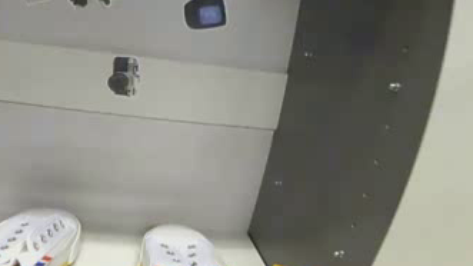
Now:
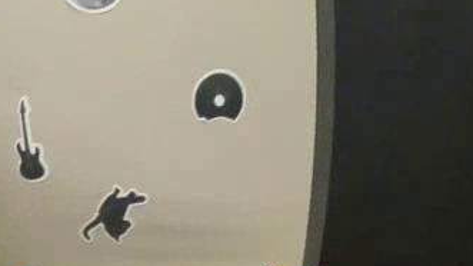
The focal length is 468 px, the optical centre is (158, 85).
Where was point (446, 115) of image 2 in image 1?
hidden
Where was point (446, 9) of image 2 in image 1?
out of view
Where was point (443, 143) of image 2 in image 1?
hidden
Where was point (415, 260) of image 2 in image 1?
out of view
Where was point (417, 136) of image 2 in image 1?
hidden
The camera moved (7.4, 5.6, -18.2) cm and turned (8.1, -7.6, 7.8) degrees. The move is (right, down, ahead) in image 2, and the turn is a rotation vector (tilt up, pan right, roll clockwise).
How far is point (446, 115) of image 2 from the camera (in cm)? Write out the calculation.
In image 1: hidden, so can't triangulate
Depth by eye ≈ 90.5 cm
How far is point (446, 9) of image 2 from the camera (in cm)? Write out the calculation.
In image 1: out of view, so can't triangulate
Depth by eye ≈ 88.4 cm
